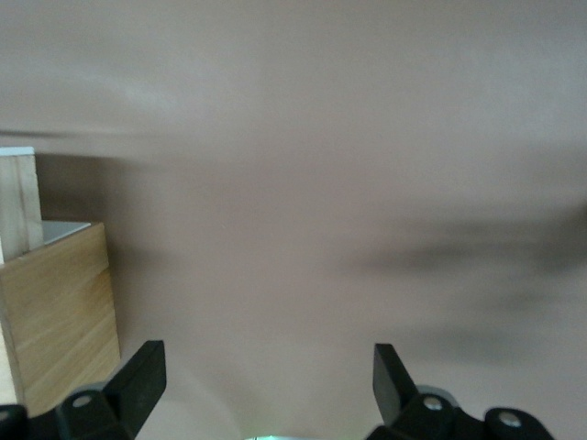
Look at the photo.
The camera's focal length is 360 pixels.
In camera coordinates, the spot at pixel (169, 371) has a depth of 62.0cm.
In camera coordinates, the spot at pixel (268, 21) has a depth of 45.2cm.
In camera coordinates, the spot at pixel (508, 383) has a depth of 58.9cm.
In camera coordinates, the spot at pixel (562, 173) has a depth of 48.9cm.
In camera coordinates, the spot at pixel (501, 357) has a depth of 57.7cm.
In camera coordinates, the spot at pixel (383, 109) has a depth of 47.6cm.
